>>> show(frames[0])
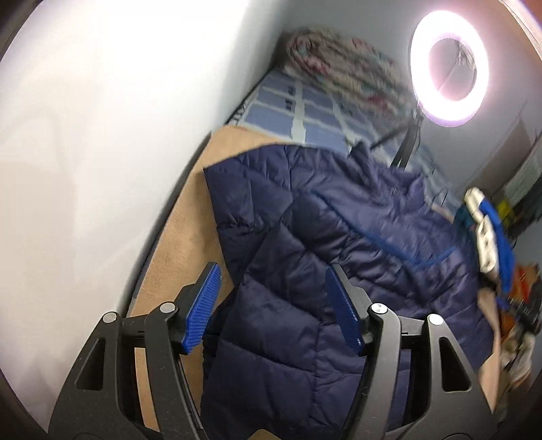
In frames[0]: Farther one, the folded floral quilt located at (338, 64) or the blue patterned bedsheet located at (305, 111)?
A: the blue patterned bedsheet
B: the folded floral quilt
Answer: B: the folded floral quilt
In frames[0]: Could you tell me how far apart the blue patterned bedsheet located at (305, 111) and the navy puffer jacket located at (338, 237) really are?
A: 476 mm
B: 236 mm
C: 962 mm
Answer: A: 476 mm
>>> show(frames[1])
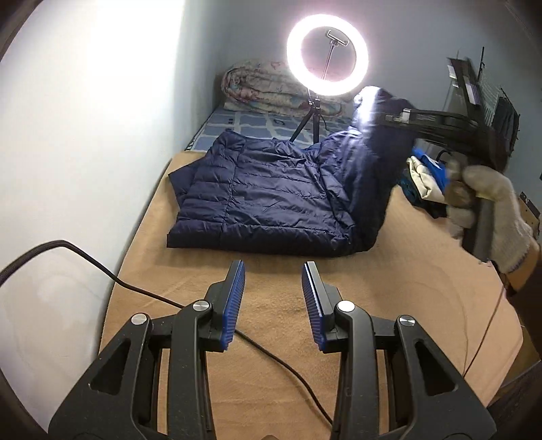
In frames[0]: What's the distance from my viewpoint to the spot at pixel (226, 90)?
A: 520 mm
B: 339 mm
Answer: B: 339 mm
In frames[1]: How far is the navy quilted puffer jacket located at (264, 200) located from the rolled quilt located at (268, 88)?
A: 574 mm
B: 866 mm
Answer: B: 866 mm
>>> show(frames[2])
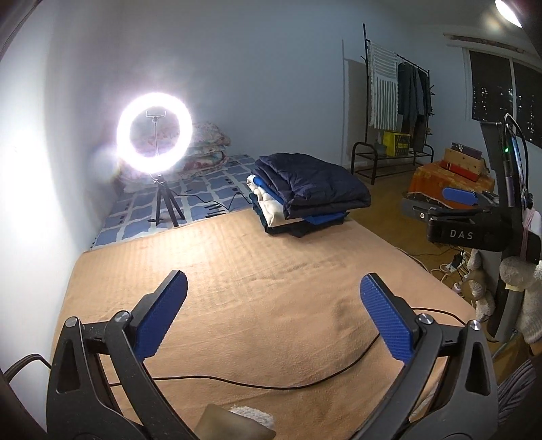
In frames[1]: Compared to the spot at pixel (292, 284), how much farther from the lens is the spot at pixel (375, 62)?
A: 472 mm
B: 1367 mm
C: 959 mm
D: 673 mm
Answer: C: 959 mm
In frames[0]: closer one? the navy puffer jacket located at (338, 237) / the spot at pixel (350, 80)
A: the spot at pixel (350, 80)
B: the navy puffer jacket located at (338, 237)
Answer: B: the navy puffer jacket located at (338, 237)
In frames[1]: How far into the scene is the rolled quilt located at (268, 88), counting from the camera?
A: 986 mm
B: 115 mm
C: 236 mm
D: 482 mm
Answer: A: 986 mm
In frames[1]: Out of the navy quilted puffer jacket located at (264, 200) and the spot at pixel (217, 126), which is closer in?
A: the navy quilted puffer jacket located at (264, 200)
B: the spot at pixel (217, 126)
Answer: A: the navy quilted puffer jacket located at (264, 200)
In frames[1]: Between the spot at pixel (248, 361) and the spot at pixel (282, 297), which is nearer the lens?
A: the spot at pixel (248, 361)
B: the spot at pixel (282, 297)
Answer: A: the spot at pixel (248, 361)
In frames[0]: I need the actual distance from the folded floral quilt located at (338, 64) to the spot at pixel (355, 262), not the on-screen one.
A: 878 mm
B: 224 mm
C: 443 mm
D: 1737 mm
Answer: A: 878 mm
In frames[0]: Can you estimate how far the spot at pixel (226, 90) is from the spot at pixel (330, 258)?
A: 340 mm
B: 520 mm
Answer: A: 340 mm
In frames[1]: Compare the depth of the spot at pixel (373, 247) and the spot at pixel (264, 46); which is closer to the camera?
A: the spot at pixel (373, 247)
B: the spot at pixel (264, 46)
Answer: A: the spot at pixel (373, 247)
